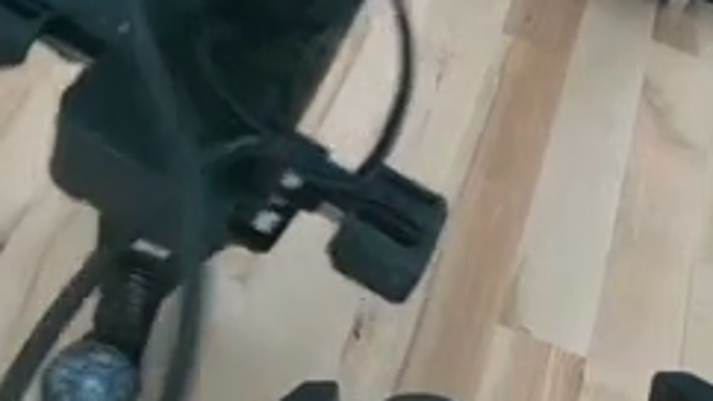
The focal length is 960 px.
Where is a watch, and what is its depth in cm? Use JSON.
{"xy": [89, 393], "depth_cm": 35.2}
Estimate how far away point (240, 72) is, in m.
0.269
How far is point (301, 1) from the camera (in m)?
0.268
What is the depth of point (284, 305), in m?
0.417
